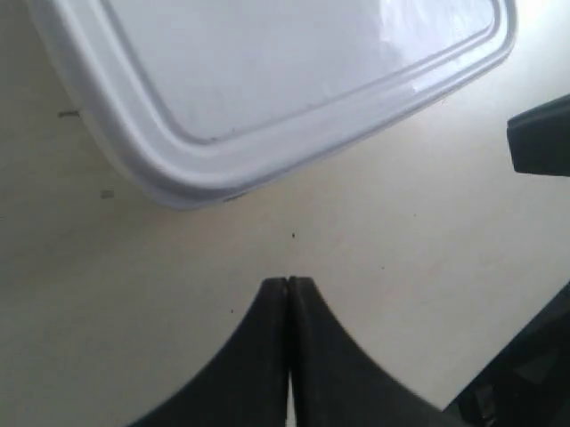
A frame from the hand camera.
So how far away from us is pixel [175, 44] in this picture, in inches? Approx. 5.1 in.
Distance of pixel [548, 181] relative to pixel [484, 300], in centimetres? Approx. 10.4 cm.
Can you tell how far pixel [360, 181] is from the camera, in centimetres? Approx. 23.1 cm.
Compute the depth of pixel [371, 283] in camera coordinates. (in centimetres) Approx. 23.2 cm.
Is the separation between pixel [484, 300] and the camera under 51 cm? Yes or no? Yes.
